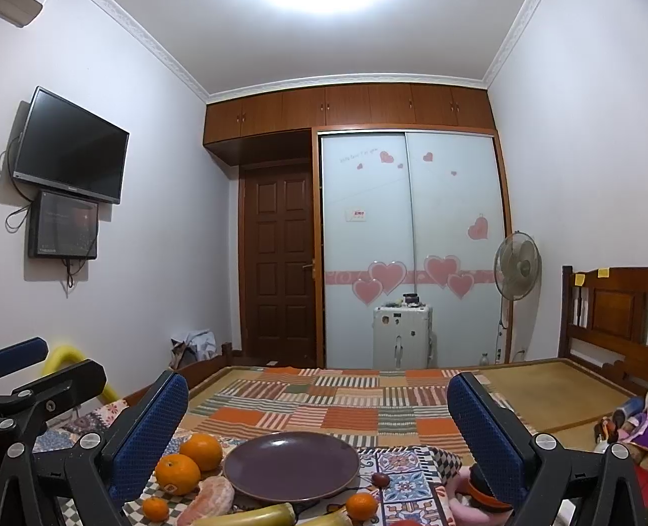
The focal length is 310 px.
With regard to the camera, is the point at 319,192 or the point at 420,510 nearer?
the point at 420,510

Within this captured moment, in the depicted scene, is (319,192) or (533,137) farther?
(319,192)

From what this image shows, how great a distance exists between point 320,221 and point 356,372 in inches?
49.97

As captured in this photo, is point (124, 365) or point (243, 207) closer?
point (124, 365)

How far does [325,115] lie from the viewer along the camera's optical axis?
2401mm

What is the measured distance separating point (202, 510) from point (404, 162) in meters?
2.468

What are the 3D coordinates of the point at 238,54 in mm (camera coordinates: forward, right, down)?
(1974, -648, -1660)

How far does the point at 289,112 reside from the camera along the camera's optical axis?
244.6cm

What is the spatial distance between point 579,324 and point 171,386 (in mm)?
1807

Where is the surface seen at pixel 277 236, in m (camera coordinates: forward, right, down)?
(3.059, -0.464, -0.267)

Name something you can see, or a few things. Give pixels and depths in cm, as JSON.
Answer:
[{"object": "standing fan", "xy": [517, 268], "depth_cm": 164.4}, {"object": "white suitcase", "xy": [400, 336], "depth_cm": 188.2}, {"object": "wardrobe", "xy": [408, 248], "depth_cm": 228.5}, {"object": "small dark fruit", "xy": [379, 480], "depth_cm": 33.6}]

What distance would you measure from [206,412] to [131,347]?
0.946m

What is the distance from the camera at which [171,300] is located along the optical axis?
204.0 centimetres

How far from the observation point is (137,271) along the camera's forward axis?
1.687 meters

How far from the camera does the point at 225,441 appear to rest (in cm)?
46.6

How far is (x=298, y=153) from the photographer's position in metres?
2.965

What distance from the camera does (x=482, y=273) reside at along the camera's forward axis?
85.43 inches

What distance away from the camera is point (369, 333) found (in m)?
2.292
